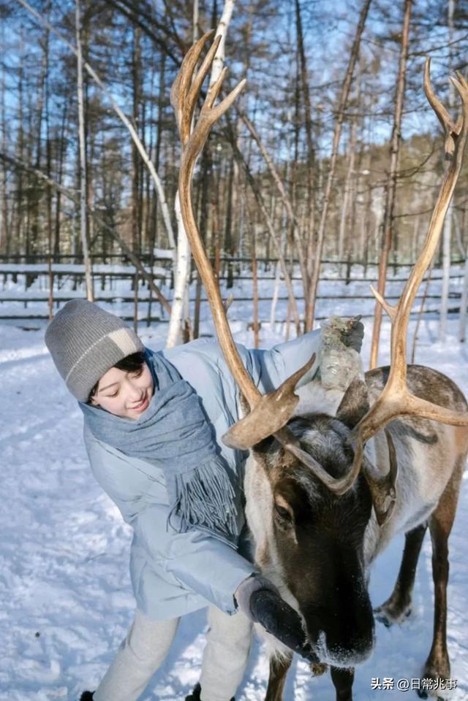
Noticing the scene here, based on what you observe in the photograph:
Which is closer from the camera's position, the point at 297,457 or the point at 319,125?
the point at 297,457

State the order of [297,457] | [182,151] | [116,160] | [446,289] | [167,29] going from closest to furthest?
[297,457], [182,151], [167,29], [446,289], [116,160]

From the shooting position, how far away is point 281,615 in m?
1.43

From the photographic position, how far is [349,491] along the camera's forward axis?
1709 millimetres

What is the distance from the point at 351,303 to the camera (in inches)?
693

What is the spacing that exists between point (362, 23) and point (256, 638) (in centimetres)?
585

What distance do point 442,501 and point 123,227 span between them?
30.8 metres

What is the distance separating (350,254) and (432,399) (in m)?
22.4

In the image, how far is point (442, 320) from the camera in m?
10.4

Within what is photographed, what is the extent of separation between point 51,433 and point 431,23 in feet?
26.3

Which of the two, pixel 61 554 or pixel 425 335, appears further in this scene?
pixel 425 335

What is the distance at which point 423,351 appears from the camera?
1019cm

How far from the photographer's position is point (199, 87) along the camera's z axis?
7.07ft

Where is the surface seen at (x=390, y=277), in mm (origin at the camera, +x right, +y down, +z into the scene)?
(7709, -3629, 26719)

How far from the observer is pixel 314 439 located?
1874 mm

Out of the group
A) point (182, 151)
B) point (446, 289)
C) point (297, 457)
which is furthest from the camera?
point (446, 289)

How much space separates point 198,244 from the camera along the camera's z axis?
6.81ft

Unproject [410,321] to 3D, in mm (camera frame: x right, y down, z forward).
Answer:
(4526, -740, 13867)

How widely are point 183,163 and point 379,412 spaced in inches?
46.3

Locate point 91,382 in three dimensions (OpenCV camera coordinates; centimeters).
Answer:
(-48, 11, 181)

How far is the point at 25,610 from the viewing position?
2.96 meters

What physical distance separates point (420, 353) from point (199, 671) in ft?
27.8

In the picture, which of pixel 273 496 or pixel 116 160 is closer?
pixel 273 496
